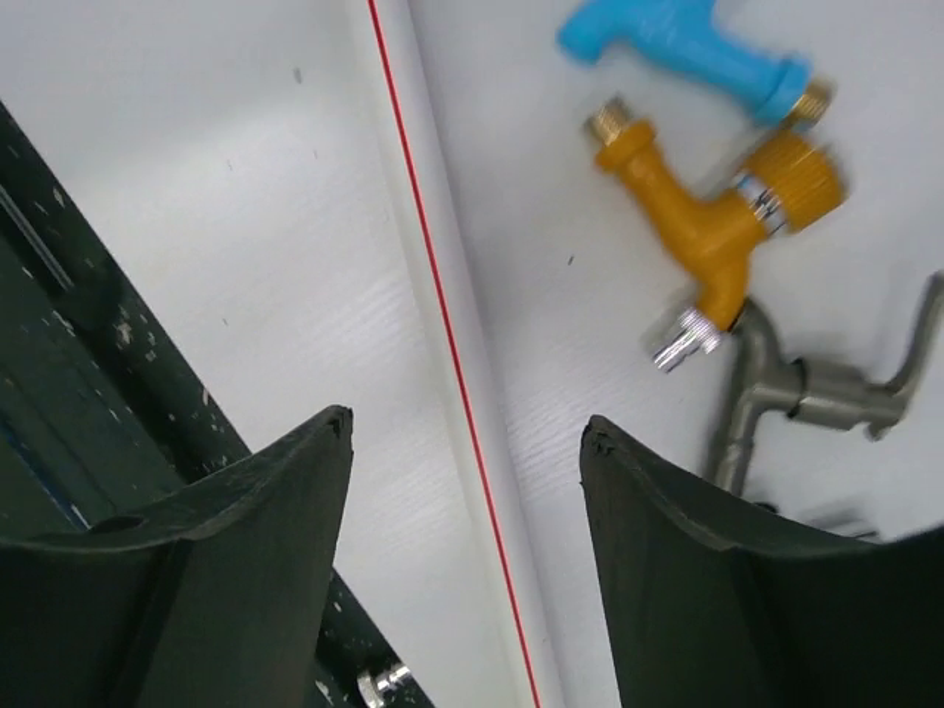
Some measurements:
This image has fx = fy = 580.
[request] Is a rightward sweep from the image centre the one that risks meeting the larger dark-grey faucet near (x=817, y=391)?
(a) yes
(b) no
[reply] a
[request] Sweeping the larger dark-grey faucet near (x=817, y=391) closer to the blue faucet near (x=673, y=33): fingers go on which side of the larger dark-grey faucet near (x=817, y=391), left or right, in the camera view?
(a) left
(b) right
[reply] b
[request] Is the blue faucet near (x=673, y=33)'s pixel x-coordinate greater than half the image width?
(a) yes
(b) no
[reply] a
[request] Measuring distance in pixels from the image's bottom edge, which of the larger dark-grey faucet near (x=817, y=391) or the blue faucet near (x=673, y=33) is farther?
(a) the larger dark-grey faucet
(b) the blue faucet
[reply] b
